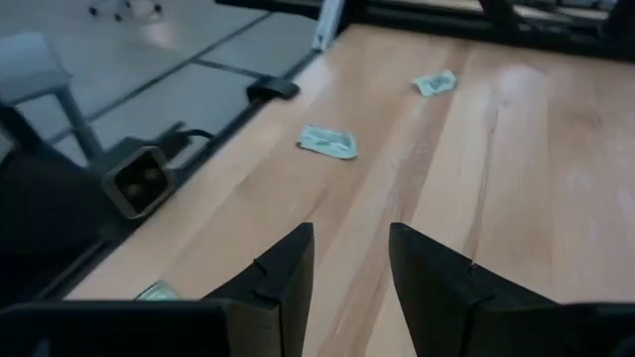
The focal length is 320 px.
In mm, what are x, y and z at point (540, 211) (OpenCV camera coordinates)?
(166, 23, 239)

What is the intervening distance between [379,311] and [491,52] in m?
0.395

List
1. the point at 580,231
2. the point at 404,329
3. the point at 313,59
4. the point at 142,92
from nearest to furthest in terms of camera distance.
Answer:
the point at 404,329 < the point at 580,231 < the point at 313,59 < the point at 142,92

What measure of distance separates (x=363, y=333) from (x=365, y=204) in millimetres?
96

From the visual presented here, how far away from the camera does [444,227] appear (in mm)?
231

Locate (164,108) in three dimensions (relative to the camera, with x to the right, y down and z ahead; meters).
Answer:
(-0.869, -0.403, 1.792)

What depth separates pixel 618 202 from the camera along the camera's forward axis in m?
0.243

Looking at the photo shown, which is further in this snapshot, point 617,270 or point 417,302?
point 617,270

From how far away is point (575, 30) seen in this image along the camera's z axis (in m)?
0.414

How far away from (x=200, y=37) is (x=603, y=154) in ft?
8.964

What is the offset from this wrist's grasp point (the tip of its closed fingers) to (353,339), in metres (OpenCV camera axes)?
(0.009, 0.071, 0.071)

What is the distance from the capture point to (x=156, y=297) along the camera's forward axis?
19.7 cm

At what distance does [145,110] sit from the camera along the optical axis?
70.18 inches

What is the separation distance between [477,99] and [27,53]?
0.724 metres

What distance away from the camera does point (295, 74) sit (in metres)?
0.393

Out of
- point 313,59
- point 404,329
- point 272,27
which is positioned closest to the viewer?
point 404,329

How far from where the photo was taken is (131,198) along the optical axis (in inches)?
8.86

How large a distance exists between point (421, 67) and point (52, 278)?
16.21 inches

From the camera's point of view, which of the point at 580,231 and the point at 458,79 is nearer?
the point at 580,231

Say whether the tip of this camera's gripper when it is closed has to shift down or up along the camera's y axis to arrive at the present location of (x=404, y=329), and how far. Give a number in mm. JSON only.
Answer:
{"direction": "down", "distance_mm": 67}

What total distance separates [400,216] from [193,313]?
218mm

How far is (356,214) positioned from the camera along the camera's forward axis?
242mm

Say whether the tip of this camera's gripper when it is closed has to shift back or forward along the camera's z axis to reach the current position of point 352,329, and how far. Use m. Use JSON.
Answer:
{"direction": "forward", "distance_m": 0.075}

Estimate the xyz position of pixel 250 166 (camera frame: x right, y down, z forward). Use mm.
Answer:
(-60, -13, 282)

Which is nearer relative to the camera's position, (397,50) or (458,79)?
(458,79)

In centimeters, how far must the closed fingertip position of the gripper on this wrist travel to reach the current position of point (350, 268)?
11.0

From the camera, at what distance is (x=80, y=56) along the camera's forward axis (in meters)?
2.304
